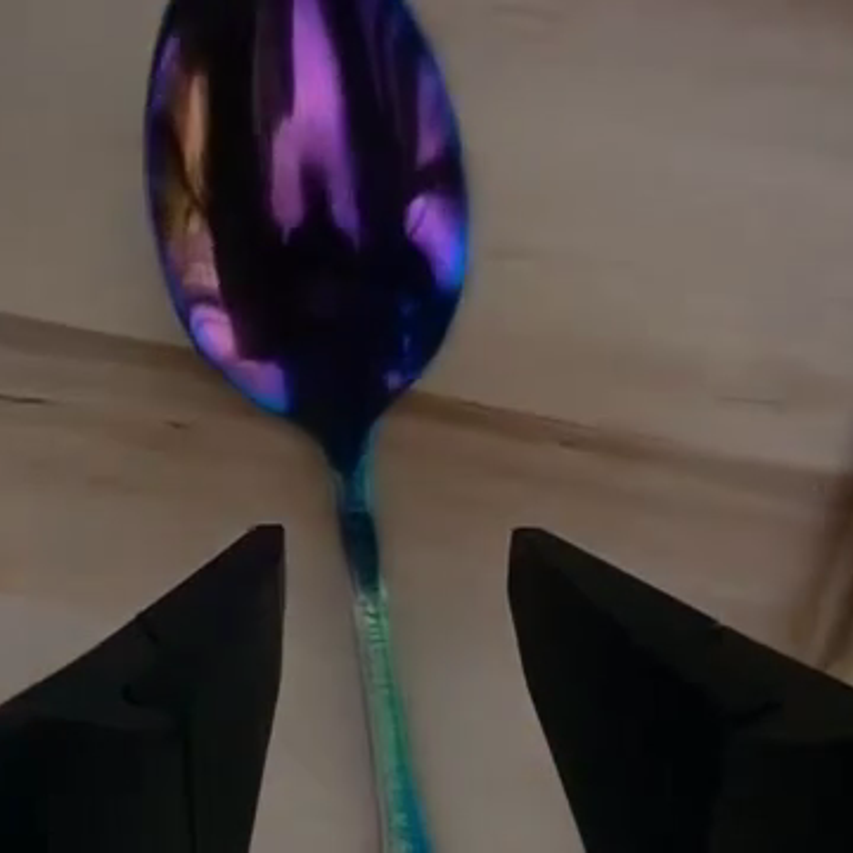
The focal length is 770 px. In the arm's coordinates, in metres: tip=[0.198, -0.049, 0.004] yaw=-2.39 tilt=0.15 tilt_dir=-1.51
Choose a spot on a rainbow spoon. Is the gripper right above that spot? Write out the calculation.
Rainbow spoon: at (316, 204)
Going straight down, the gripper lands at: (386, 521)
Error right in the picture ≈ -0.011 m
Error up in the picture ≈ 0.050 m
Picture right, in the arm's axes = (cos(yaw), sin(yaw)) = (cos(-2.39), sin(-2.39)) = (-0.731, -0.683)
Picture up, in the arm's axes = (-sin(yaw), cos(yaw)) = (0.683, -0.731)
Move = error right * picture right + error up * picture up = -0.011 * (-0.731, -0.683) + 0.050 * (0.683, -0.731) = (0.042, -0.029) m
New position = tip + move = (0.198, -0.049) + (0.042, -0.029) = (0.240, -0.078) m
Length of the move = sqrt(0.042^2 + (-0.029)^2) = 0.051 m
Lined up (within 0.02 m)? 0.051 >= 0.02, so no
